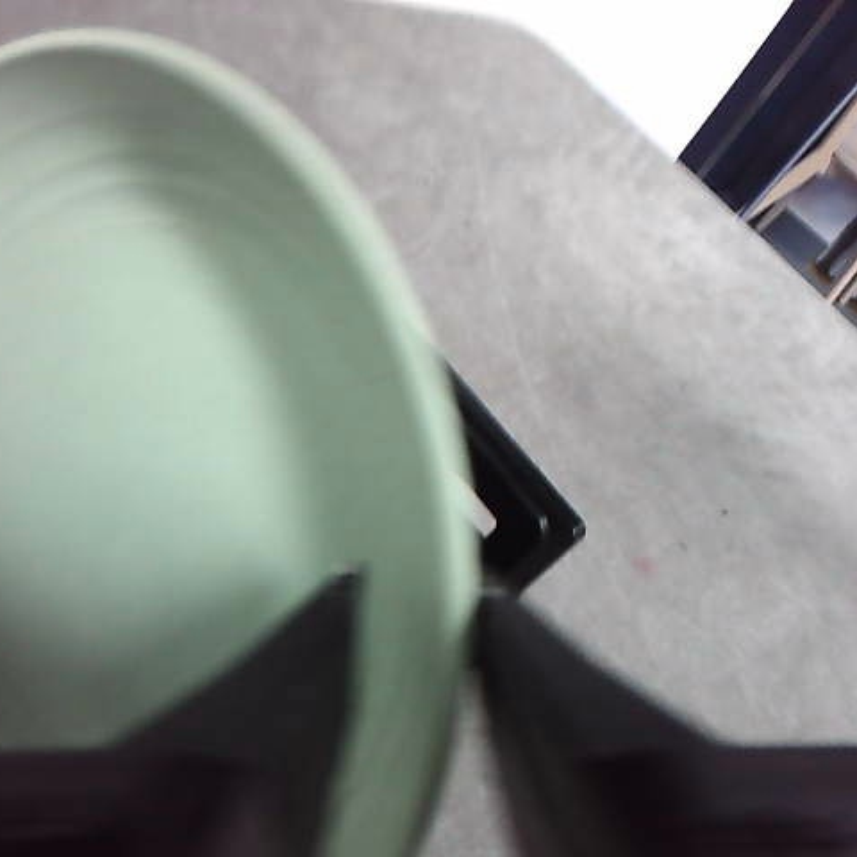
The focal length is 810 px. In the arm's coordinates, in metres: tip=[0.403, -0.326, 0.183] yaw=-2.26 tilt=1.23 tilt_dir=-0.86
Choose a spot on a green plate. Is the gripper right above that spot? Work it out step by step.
Green plate: at (141, 393)
Where the gripper would land: (421, 624)
Offset right in the image ≈ -0.051 m
Offset up in the image ≈ 0.054 m
Image right, in the arm's axes = (cos(yaw), sin(yaw)) = (cos(-2.26), sin(-2.26)) = (-0.636, -0.772)
Image up, in the arm's axes = (-sin(yaw), cos(yaw)) = (0.772, -0.636)
Move = offset right × image right + offset up × image up = -0.051 × (-0.636, -0.772) + 0.054 × (0.772, -0.636) = (0.074, 0.005) m
Target = tip + move = (0.403, -0.326) + (0.074, 0.005) = (0.477, -0.321) m
Distance to move = √(0.074² + 0.005²) = 0.074 m
Lined up (within 0.02 m)? 0.074 ≥ 0.02, so no
